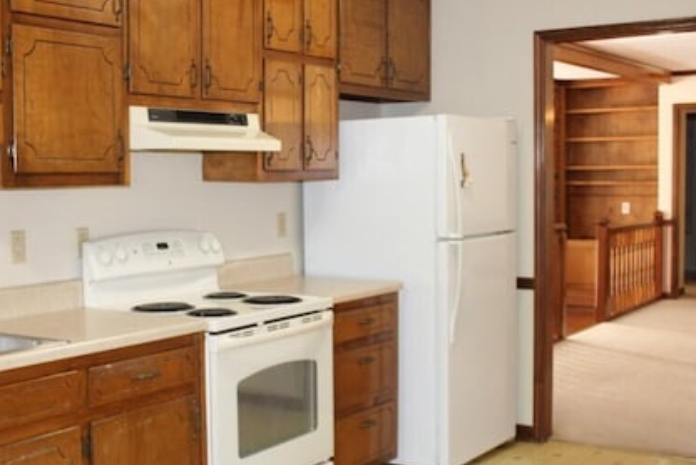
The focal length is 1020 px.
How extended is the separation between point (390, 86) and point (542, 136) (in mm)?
800

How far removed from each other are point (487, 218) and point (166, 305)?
5.47ft

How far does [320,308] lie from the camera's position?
3939 millimetres

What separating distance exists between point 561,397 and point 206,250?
9.52 ft

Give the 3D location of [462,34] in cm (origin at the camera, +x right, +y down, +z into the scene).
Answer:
(58, -101, 528)

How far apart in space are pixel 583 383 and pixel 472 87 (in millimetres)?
2337

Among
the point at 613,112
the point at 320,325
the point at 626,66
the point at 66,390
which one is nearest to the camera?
the point at 66,390

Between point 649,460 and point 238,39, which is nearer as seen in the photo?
point 238,39

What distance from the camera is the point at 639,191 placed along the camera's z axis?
1108 centimetres

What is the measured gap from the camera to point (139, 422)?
3.13m

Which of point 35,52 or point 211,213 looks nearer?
point 35,52

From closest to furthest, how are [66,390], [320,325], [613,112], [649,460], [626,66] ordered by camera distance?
[66,390] < [320,325] < [649,460] < [626,66] < [613,112]

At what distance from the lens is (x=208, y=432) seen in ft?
11.2

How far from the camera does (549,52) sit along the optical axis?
5.17 meters

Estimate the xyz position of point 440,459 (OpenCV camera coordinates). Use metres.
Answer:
(0.41, 1.00, 4.51)

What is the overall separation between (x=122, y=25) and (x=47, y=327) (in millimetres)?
1047

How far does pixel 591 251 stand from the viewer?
9.43m

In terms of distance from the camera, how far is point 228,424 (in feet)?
11.3

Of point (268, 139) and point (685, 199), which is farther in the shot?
point (685, 199)

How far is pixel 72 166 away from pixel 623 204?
28.9 ft

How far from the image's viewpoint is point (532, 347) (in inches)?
204

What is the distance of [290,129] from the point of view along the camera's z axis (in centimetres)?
431

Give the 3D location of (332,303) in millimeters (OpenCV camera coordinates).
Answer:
(-63, 281, 4024)
